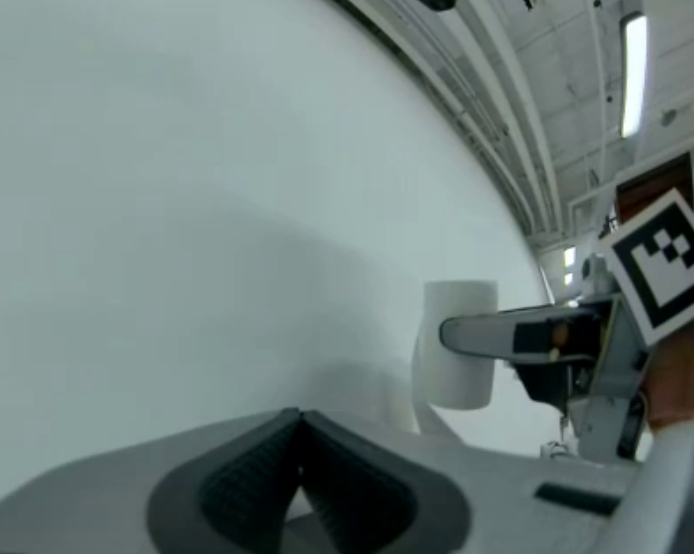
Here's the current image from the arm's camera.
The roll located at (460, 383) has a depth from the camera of 20.7 centimetres.
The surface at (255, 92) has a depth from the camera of 30.5 centimetres.
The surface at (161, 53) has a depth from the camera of 21.0 centimetres.
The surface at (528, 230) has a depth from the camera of 279.7 centimetres.
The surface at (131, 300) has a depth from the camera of 15.0 centimetres.
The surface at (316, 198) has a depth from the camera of 32.9 centimetres.
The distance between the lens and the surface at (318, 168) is 35.1 centimetres.
